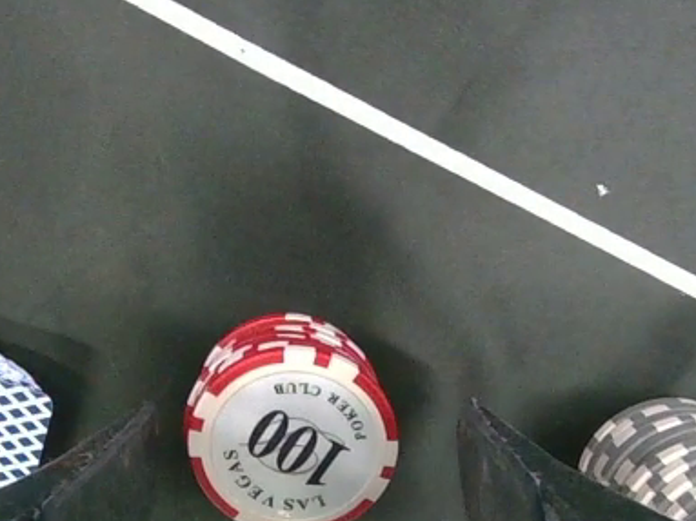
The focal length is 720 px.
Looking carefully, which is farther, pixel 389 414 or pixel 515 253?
pixel 515 253

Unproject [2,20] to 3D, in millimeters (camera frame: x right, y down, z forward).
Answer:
(-67, -46, 141)

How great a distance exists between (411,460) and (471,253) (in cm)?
5.2

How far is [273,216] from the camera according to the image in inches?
6.01

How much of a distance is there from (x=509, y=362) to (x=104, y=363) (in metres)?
0.092

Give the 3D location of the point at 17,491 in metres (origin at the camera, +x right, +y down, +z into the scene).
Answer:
(-0.047, 0.032, 0.097)

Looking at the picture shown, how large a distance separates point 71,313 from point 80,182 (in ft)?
0.095

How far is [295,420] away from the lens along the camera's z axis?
0.131m

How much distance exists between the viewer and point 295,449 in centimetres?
13.2

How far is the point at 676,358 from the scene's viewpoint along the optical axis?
0.165m

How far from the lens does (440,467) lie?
0.169m

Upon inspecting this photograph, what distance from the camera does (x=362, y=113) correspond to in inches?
5.84

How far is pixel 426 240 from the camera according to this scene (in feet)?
0.510

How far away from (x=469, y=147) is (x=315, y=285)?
0.143 feet

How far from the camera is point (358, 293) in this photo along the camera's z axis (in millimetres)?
158

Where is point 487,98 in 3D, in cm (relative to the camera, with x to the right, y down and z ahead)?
(2.8, -3.3, 14.9)

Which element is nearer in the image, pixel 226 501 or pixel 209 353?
pixel 226 501

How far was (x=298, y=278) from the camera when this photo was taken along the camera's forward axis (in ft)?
0.512

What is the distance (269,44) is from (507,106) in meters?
0.049

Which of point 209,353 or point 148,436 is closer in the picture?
point 148,436

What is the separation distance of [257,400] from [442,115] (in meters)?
0.069
